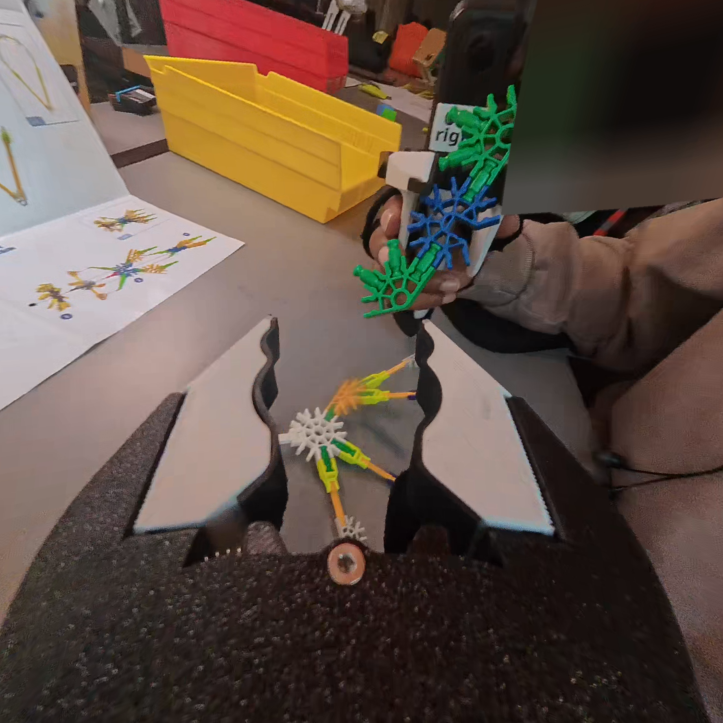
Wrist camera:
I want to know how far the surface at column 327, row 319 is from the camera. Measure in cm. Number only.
30.9
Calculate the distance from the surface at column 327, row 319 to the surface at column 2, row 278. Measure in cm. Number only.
24.8
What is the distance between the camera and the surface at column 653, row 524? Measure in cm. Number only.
21.9
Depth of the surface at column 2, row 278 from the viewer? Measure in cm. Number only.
23.7
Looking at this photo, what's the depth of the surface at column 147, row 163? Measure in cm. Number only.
42.0
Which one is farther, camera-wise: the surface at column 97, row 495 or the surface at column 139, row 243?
surface at column 139, row 243
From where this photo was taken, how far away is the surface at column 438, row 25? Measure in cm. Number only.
415.3
